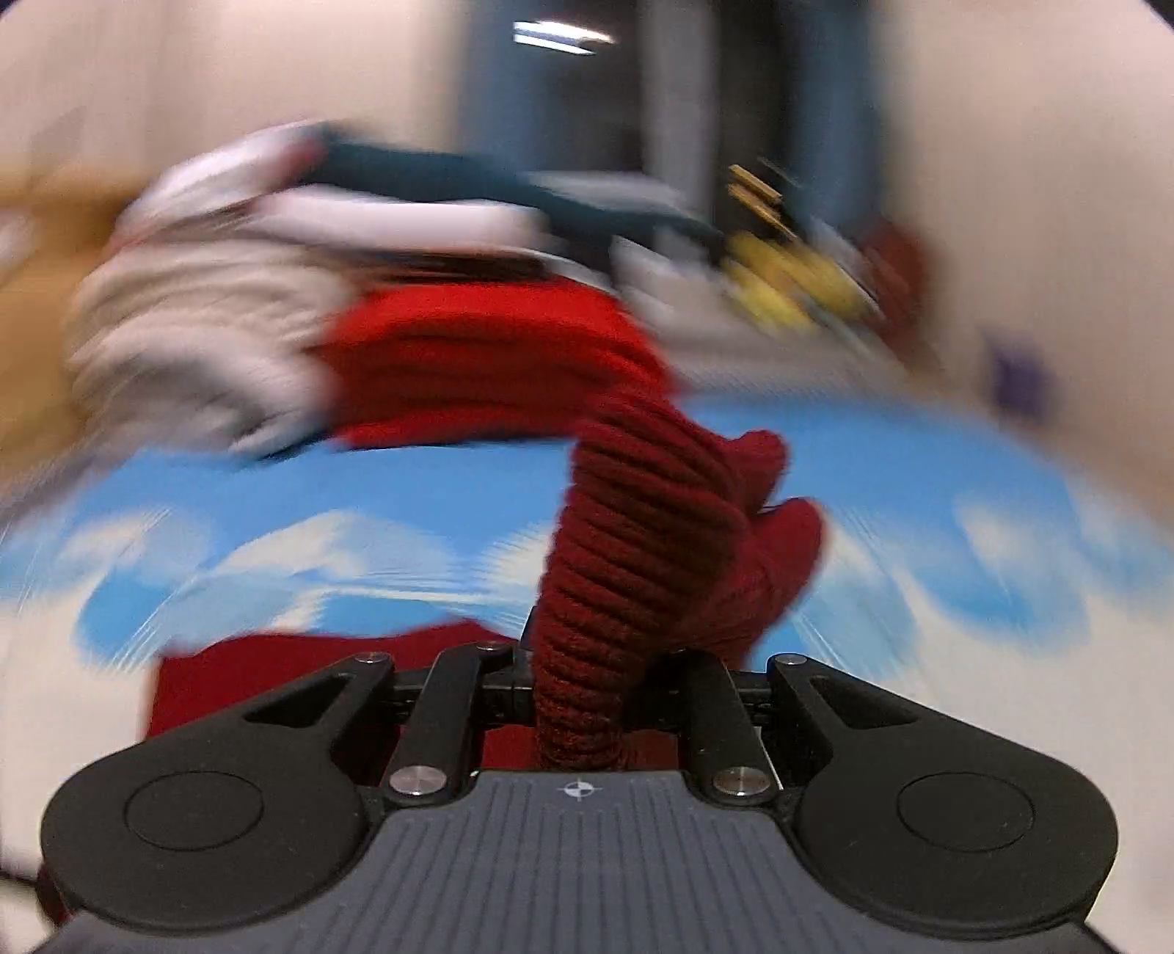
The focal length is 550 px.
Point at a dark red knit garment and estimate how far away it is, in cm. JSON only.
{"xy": [478, 359], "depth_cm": 80.3}
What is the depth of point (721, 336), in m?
1.318
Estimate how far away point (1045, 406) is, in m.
1.082
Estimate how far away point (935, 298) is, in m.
1.331
